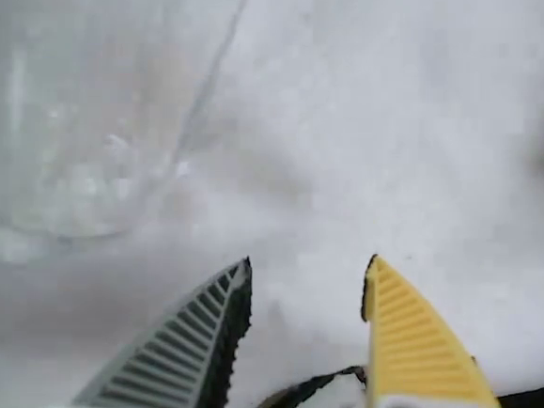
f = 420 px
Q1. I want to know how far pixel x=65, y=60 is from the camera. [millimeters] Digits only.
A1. 104

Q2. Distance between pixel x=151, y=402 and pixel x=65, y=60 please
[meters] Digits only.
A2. 0.080

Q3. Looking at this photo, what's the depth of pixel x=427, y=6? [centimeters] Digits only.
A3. 10.5

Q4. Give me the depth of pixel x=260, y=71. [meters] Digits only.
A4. 0.111

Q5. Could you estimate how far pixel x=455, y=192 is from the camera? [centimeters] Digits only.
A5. 14.4

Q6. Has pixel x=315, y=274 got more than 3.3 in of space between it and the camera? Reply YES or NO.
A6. YES

